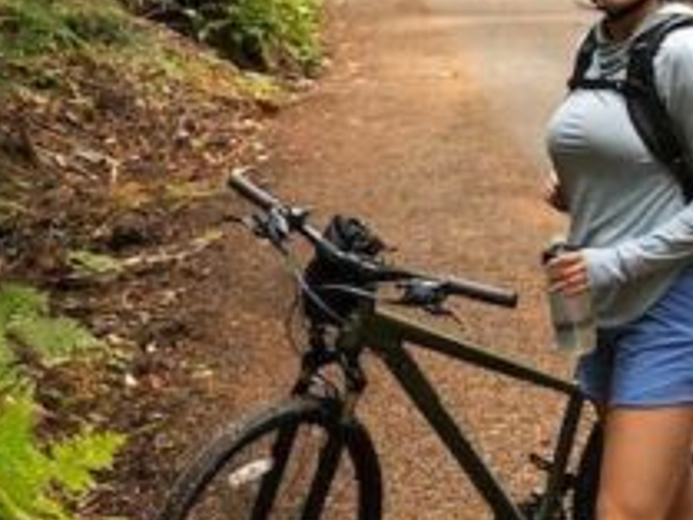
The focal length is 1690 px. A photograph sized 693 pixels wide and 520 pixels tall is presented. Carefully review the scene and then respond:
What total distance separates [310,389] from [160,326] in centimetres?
390

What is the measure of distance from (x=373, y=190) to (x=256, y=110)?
3134 mm

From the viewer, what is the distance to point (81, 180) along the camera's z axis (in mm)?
10856

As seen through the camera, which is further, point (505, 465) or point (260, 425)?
point (505, 465)

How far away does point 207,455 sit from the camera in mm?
4169

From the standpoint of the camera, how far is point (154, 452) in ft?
21.7

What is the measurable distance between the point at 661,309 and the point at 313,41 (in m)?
14.6

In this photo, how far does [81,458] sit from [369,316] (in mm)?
1663

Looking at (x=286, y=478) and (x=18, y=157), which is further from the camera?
(x=18, y=157)

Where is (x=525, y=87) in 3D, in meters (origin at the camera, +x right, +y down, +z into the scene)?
(1.69, -1.63, 16.09)

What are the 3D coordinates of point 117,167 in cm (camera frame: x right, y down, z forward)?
(-155, -63, 1139)

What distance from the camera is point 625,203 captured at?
165 inches

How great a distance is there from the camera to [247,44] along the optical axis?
16.5 metres

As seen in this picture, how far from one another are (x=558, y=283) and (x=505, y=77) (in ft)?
41.9

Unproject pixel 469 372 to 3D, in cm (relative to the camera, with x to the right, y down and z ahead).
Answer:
(56, 52, 785)

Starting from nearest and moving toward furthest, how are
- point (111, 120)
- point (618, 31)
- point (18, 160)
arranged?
point (618, 31), point (18, 160), point (111, 120)

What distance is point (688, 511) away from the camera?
4.46 metres

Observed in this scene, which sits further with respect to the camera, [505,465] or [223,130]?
[223,130]

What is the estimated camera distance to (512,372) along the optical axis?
15.3 feet

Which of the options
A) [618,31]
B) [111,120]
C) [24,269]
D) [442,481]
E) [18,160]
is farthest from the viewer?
[111,120]

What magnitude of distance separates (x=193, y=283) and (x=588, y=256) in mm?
5104

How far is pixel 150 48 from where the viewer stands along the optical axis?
10.8 meters

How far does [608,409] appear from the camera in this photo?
4259mm
